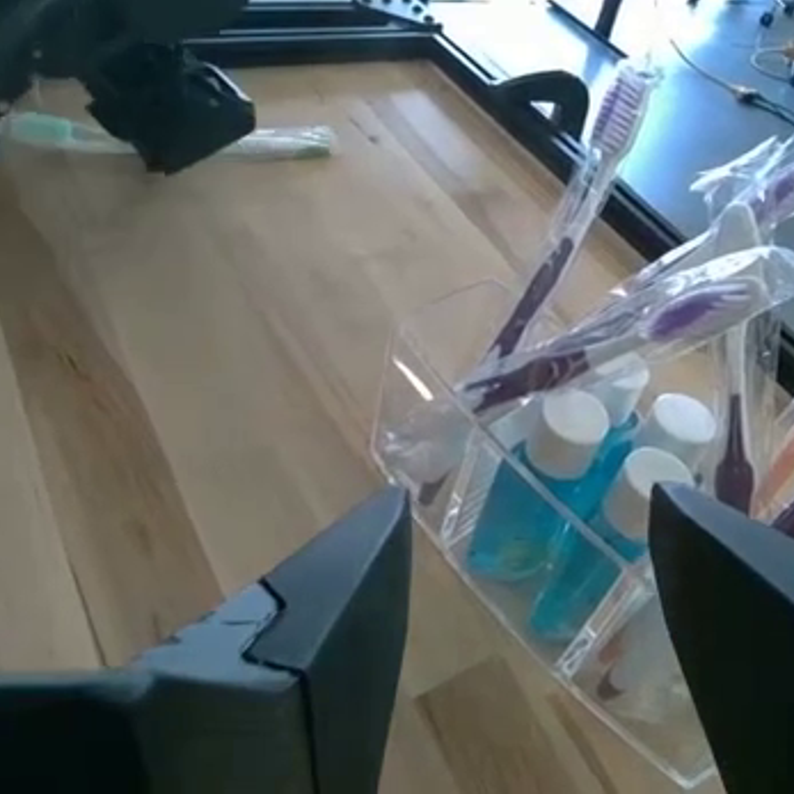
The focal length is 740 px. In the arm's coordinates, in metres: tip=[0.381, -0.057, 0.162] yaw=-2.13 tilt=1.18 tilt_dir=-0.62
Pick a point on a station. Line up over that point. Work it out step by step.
Station: at (573, 461)
Spot straight below the gripper: below the picture
Error right in the picture ≈ 0.035 m
Error up in the picture ≈ 0.088 m
Picture right, in the arm's axes = (cos(yaw), sin(yaw)) = (cos(-2.13), sin(-2.13)) = (-0.531, -0.848)
Picture up, in the arm's axes = (-sin(yaw), cos(yaw)) = (0.848, -0.531)
Move = error right × picture right + error up × picture up = 0.035 × (-0.531, -0.848) + 0.088 × (0.848, -0.531) = (0.056, -0.076) m
Target = tip + move = (0.381, -0.057) + (0.056, -0.076) = (0.437, -0.133) m
Length of the move = √(0.056² + (-0.076)²) = 0.094 m
Lined up before the move (within 0.02 m)? 0.094 ≥ 0.02, so no
